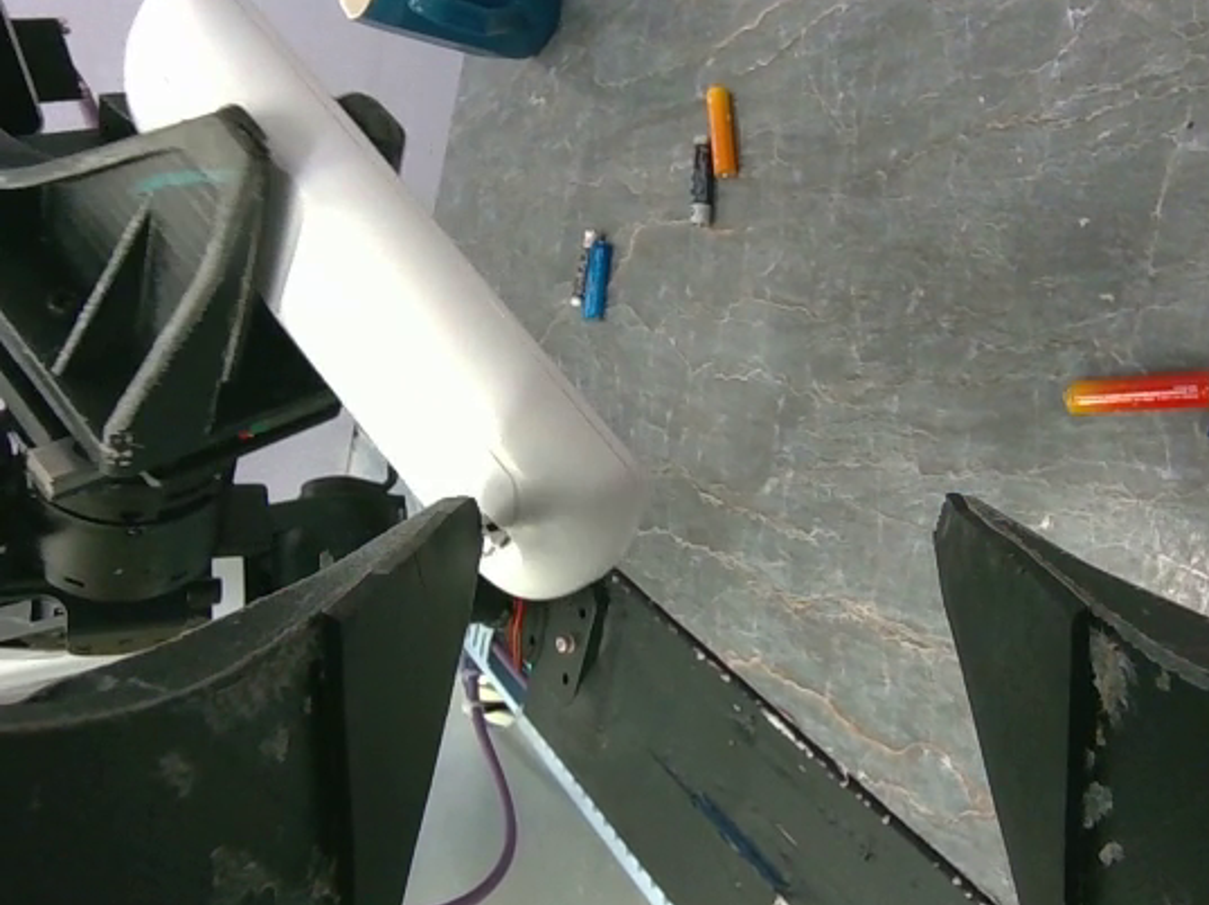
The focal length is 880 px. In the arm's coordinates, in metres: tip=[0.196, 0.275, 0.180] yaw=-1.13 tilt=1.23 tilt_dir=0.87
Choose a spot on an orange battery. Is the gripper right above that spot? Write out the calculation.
Orange battery: pixel (1198, 386)
Where the gripper would land: (1144, 519)
Gap right in the image ≈ 0.022 m
Gap up in the image ≈ 0.035 m
Image right, in the arm's axes = (cos(yaw), sin(yaw)) = (cos(-1.13), sin(-1.13)) = (0.427, -0.904)
Image up, in the arm's axes = (-sin(yaw), cos(yaw)) = (0.904, 0.427)
Move = gap right × image right + gap up × image up = 0.022 × (0.427, -0.904) + 0.035 × (0.904, 0.427) = (0.041, -0.005) m
New position = tip + move = (0.196, 0.275) + (0.041, -0.005) = (0.237, 0.270) m
Length of the move = √(0.041² + (-0.005)²) = 0.041 m
Lined up (within 0.02 m)? 0.041 ≥ 0.02, so no
